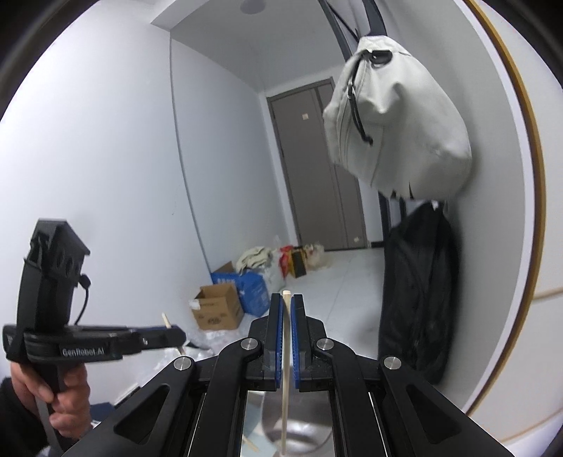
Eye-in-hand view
1. In the actual world, pixel (352, 253) is how far from pixel (323, 192)? Use a full sentence.
The estimated distance from pixel (323, 192) to pixel (352, 253) is 2.5 ft.
2. Is pixel (236, 71) nearer the camera than pixel (380, 377), or is it the reverse? Use a full sentence.
For pixel (236, 71) versus pixel (380, 377), closer to the camera is pixel (380, 377).
3. Depth of pixel (323, 192) from the viewer? Use a full sentence.
Looking through the camera, pixel (323, 192) is about 7.8 ft away.
4. camera to pixel (422, 156) distance pls
Use a full sentence.
The camera is separated from pixel (422, 156) by 0.7 ft.
